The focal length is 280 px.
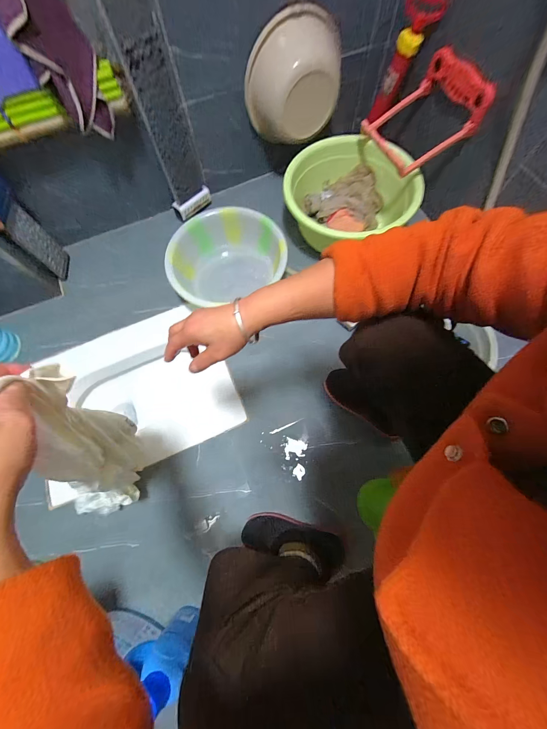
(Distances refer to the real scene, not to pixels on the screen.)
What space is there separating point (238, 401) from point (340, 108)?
1.158m

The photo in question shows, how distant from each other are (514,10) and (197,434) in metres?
1.366

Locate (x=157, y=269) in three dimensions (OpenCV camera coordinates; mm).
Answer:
(-401, -326, 952)

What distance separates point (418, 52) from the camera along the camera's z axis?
76.4 centimetres

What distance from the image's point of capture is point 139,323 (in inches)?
34.69

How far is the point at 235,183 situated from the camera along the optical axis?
106.3 cm

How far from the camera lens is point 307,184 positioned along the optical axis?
2.949 feet

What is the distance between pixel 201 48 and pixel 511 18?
798mm

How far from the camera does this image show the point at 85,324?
0.903 metres

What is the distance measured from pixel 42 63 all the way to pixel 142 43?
20.6 centimetres

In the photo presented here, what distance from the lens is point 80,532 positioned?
2.274ft

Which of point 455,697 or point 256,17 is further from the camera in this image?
point 256,17

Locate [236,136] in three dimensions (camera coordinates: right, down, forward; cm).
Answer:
(-12.3, -77.2, 93.5)

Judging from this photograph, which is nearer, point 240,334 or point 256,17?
point 240,334

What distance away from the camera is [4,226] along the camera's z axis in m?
0.731

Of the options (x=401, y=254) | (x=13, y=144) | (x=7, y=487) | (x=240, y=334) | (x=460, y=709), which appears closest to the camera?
(x=460, y=709)

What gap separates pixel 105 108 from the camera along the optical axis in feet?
2.171

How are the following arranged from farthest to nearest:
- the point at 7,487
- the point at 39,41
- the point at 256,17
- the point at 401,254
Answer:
the point at 256,17 → the point at 39,41 → the point at 401,254 → the point at 7,487

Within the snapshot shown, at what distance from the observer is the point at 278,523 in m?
0.630

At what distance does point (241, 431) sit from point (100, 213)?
2.788ft

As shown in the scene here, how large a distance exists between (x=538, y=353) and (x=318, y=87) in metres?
0.992

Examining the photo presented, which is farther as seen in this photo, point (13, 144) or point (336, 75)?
point (336, 75)

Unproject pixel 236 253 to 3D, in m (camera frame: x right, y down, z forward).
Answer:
(-0.124, -0.375, 0.936)
